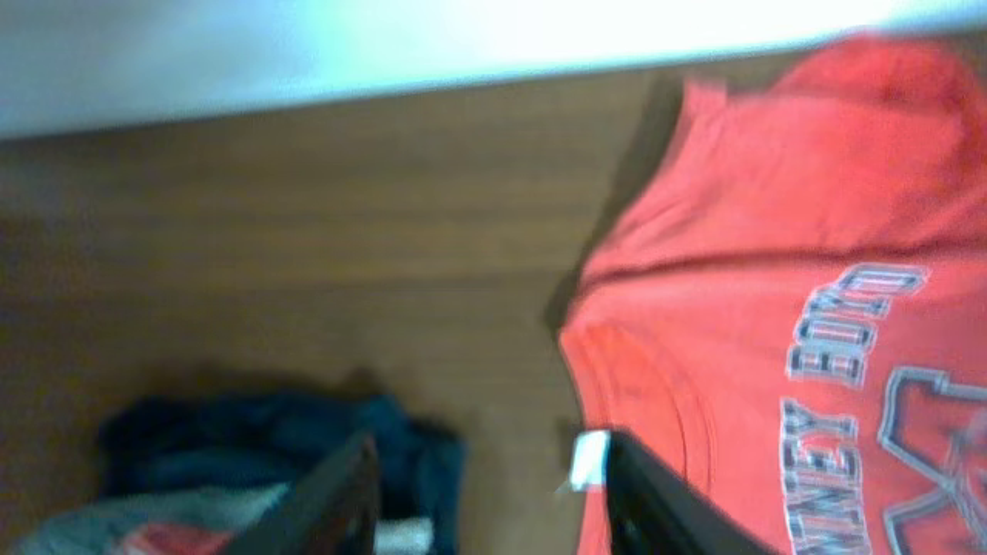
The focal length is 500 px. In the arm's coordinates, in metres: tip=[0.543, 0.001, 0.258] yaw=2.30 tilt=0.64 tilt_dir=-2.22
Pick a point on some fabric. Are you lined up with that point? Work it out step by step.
Fabric: pixel (776, 329)
Spot straight below the gripper: (546, 389)
Error right in the picture ≈ 0.153 m
Error up in the picture ≈ 0.041 m
Picture right, in the arm's axes = (cos(yaw), sin(yaw)) = (cos(2.30), sin(2.30)) = (-0.666, 0.746)
Picture up, in the arm's axes = (-sin(yaw), cos(yaw)) = (-0.746, -0.666)
Move = error right · picture right + error up · picture up = 0.153 · (-0.666, 0.746) + 0.041 · (-0.746, -0.666) = (-0.132, 0.087) m
Target = tip + move = (0.543, 0.001) + (-0.132, 0.087) = (0.411, 0.088) m
Length of the move = √((-0.132)² + 0.087²) = 0.158 m
Lined up (within 0.02 m)? 0.158 ≥ 0.02, so no
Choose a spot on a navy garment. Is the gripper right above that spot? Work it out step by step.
Navy garment: pixel (232, 441)
Spot straight below the gripper: (546, 389)
Error right in the picture ≈ -0.208 m
Error up in the picture ≈ -0.035 m
Picture right, in the arm's axes = (cos(yaw), sin(yaw)) = (cos(2.30), sin(2.30)) = (-0.666, 0.746)
Picture up, in the arm's axes = (-sin(yaw), cos(yaw)) = (-0.746, -0.666)
Move = error right · picture right + error up · picture up = -0.208 · (-0.666, 0.746) + (-0.035) · (-0.746, -0.666) = (0.165, -0.132) m
Target = tip + move = (0.543, 0.001) + (0.165, -0.132) = (0.708, -0.131) m
Length of the move = √(0.165² + (-0.132)²) = 0.211 m
Lined up (within 0.02 m)? 0.211 ≥ 0.02, so no
